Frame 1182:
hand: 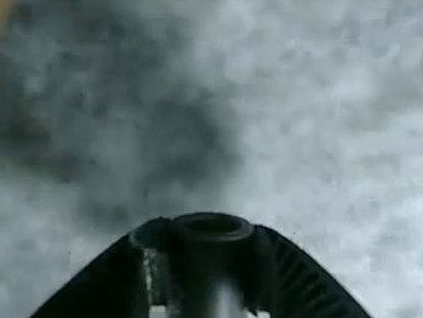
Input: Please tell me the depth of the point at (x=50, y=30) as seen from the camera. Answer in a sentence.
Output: The point at (x=50, y=30) appears at a camera distance of 95 millimeters.
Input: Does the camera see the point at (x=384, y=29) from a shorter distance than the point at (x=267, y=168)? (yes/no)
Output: yes
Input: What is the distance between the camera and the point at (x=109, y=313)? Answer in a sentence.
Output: The z-distance from the camera to the point at (x=109, y=313) is 97 millimeters.
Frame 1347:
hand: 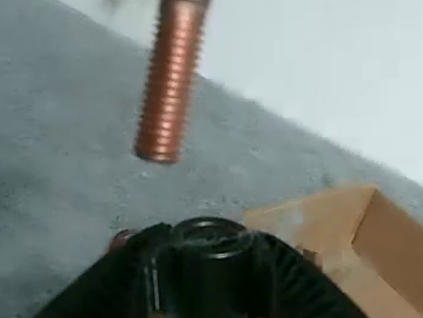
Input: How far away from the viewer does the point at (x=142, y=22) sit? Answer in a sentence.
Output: The camera is separated from the point at (x=142, y=22) by 562 millimeters.
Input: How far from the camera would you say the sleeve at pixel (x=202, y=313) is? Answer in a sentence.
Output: Measured from the camera, the sleeve at pixel (x=202, y=313) is 115 millimeters away.
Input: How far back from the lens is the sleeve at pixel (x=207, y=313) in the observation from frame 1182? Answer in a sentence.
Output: The distance between the lens and the sleeve at pixel (x=207, y=313) in the observation from frame 1182 is 115 millimeters.
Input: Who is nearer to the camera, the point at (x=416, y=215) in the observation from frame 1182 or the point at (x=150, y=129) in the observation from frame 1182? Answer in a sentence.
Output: Comparing the point at (x=416, y=215) in the observation from frame 1182 and the point at (x=150, y=129) in the observation from frame 1182, the smaller distance from the camera belongs to the point at (x=150, y=129) in the observation from frame 1182.
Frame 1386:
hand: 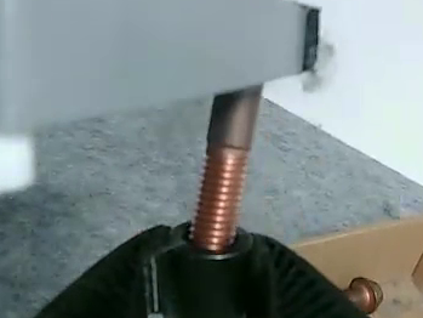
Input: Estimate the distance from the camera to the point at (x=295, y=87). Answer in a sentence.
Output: The range from the camera to the point at (x=295, y=87) is 534 millimeters.
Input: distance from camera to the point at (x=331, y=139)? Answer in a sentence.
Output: The estimated depth of the point at (x=331, y=139) from the camera is 528 millimeters.
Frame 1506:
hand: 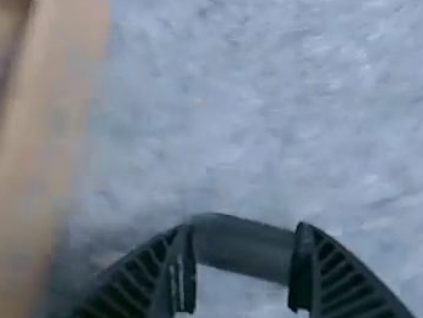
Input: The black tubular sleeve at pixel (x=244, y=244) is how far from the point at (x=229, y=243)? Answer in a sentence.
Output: The straight-line distance between the point at (x=229, y=243) and the black tubular sleeve at pixel (x=244, y=244) is 5 millimeters.
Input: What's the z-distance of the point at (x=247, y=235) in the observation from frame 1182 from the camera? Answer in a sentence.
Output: The photo places the point at (x=247, y=235) in the observation from frame 1182 at a depth of 113 millimeters.
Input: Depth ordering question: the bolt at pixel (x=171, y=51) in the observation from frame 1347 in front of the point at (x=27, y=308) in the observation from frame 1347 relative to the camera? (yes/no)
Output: yes
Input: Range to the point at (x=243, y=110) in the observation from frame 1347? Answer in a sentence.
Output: Along the camera's viewing axis, the point at (x=243, y=110) in the observation from frame 1347 is 509 millimeters out.
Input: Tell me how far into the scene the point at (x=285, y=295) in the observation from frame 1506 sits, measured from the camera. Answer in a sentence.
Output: The z-distance from the camera to the point at (x=285, y=295) in the observation from frame 1506 is 188 millimeters.
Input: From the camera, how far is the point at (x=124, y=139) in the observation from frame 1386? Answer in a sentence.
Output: The point at (x=124, y=139) in the observation from frame 1386 lies at roughly 419 millimeters from the camera.
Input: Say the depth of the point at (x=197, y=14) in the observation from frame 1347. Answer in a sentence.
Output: The point at (x=197, y=14) in the observation from frame 1347 is at a depth of 106 millimeters.
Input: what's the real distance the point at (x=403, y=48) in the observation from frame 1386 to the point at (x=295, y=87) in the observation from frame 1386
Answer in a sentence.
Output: The distance separating the point at (x=403, y=48) in the observation from frame 1386 and the point at (x=295, y=87) in the observation from frame 1386 is roughly 112 millimeters.
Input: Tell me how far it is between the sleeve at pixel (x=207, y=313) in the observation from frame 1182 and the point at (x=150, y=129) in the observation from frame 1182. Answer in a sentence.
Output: Between the sleeve at pixel (x=207, y=313) in the observation from frame 1182 and the point at (x=150, y=129) in the observation from frame 1182, the distance is 40 millimeters.
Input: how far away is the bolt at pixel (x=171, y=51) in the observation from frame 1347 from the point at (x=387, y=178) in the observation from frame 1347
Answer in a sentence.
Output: Measured point to point, the point at (x=387, y=178) in the observation from frame 1347 and the bolt at pixel (x=171, y=51) in the observation from frame 1347 are 416 millimeters apart.
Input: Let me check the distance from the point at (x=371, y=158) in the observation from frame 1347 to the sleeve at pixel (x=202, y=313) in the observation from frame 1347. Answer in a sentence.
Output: The distance separating the point at (x=371, y=158) in the observation from frame 1347 and the sleeve at pixel (x=202, y=313) in the observation from frame 1347 is roughly 421 millimeters.
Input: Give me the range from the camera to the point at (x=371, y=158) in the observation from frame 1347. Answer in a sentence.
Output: The z-distance from the camera to the point at (x=371, y=158) in the observation from frame 1347 is 506 millimeters.
